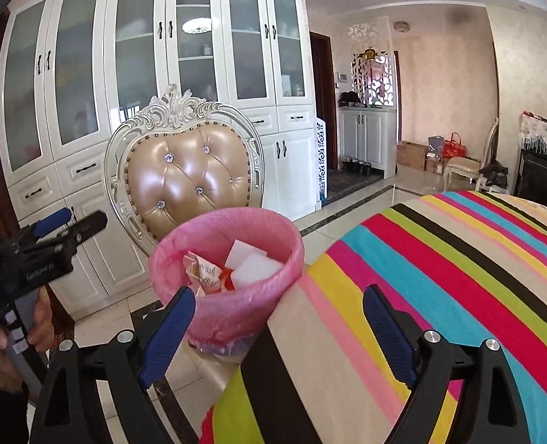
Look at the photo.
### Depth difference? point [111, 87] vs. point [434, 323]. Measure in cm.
It's 69.4 centimetres farther away.

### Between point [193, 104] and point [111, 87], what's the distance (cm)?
Close to 76.4 centimetres.

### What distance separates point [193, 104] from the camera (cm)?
68.0 centimetres or so.

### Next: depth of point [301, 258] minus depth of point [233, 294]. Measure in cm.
It's 6.4 centimetres deeper.

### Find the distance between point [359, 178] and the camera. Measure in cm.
300.6 centimetres from the camera.

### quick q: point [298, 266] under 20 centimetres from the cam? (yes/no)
no

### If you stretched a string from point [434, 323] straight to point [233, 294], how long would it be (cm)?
I'd say 24.9 centimetres.

